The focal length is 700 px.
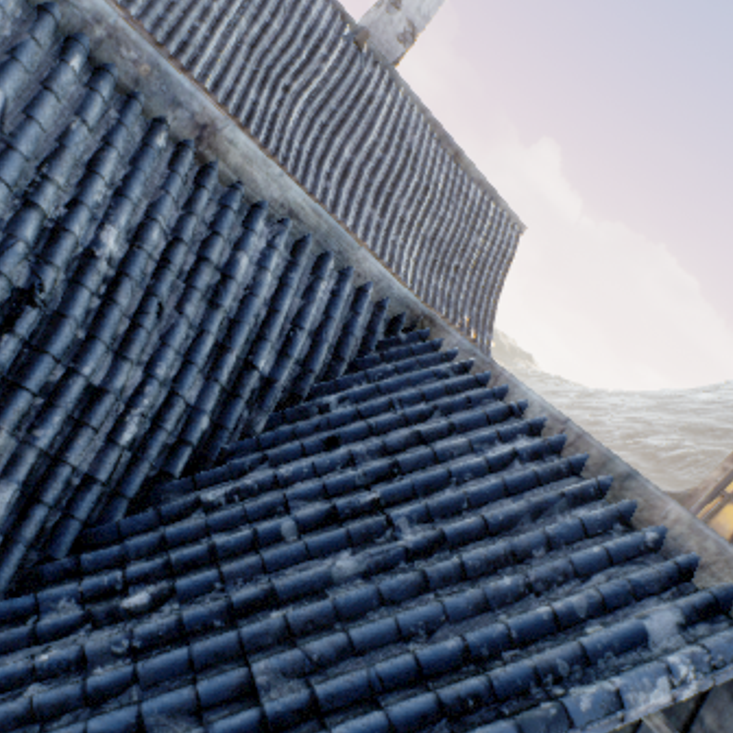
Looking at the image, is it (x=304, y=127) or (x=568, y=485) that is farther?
(x=304, y=127)

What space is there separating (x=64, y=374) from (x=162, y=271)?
2.56 feet

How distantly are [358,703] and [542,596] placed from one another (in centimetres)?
88

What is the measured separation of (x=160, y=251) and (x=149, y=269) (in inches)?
5.0

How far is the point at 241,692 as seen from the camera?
8.18 ft

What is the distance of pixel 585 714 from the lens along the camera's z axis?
2.37 m

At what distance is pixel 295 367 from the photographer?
4.28 meters

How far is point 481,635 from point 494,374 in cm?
195

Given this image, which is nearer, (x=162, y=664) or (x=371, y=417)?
(x=162, y=664)

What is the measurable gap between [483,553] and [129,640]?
1.51 m

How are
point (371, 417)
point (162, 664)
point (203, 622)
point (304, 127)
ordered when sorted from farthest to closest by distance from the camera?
1. point (304, 127)
2. point (371, 417)
3. point (203, 622)
4. point (162, 664)

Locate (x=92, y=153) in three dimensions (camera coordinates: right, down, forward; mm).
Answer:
(-1427, -1097, 3540)

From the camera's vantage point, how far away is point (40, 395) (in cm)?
318

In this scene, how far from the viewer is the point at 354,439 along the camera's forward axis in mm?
3848

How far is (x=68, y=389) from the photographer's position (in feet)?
10.6

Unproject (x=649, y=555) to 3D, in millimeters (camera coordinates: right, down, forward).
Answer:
(1173, 798, 3018)

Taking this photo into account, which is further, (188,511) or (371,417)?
(371,417)

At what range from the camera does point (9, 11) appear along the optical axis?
329 cm

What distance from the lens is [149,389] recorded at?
11.6ft

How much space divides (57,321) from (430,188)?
12.5m

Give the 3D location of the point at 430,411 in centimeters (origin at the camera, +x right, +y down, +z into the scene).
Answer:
(35, 26, 400)

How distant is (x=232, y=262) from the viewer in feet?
13.2

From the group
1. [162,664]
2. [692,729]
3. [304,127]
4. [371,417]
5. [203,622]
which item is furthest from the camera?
[304,127]
